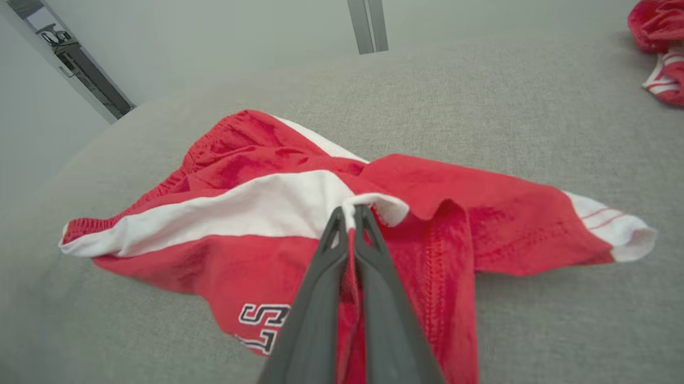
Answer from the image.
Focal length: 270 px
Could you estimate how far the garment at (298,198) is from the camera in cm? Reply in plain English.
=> Judging by eye, the garment at (298,198) is 14.5 cm from the camera.
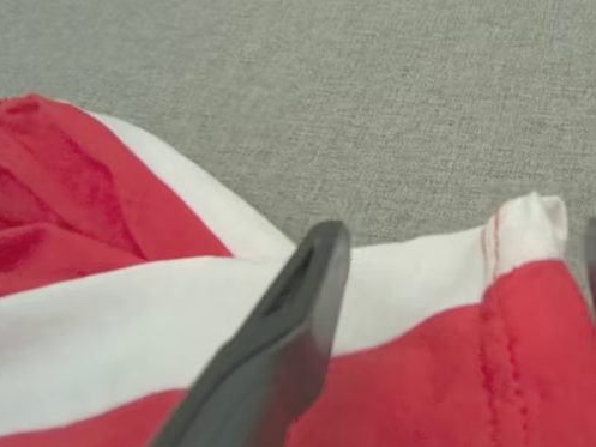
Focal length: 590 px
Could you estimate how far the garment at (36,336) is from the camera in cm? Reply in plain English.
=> Judging by eye, the garment at (36,336) is 15.7 cm from the camera.
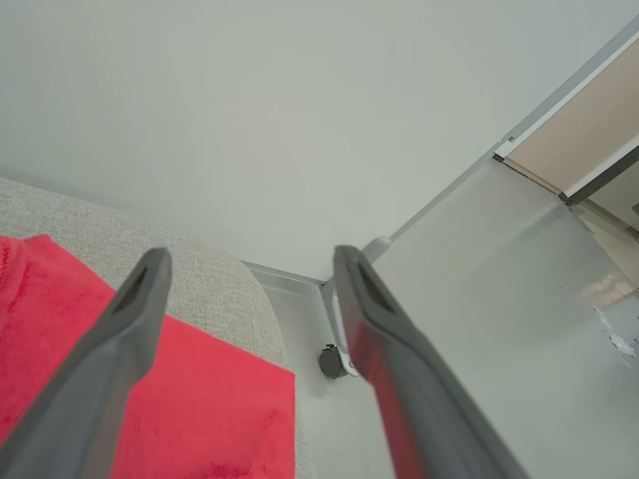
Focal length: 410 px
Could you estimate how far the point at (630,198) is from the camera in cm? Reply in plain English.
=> Judging by eye, the point at (630,198) is 407.7 cm from the camera.
